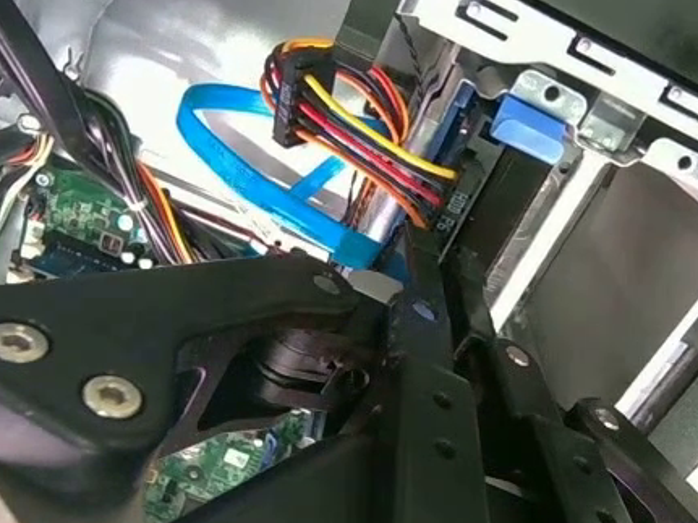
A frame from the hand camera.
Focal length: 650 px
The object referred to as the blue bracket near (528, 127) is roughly 0.017m long.
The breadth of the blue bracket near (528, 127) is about 0.010m.
